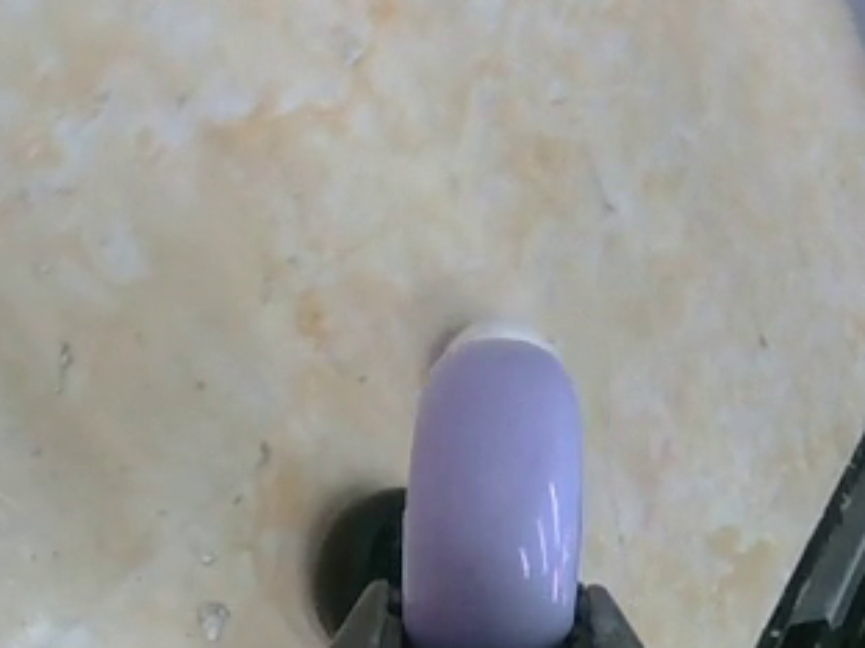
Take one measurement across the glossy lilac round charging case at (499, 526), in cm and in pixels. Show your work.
True size ≈ 2.0 cm
Opposite edges: (403, 526), (580, 526)
Apparent size = 580 - 403 = 177 px
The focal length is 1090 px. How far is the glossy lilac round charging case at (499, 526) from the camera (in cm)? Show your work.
Distance = focal length · true size / apparent size = 1090 · 2.0 / 177 = 12.3 cm
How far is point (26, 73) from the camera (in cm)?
23.4
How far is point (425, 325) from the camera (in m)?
0.32
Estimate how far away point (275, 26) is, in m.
0.29
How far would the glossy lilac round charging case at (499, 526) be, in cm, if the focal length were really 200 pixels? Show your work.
Distance = focal length · true size / apparent size = 200 · 2.0 / 177 = 2.3 cm
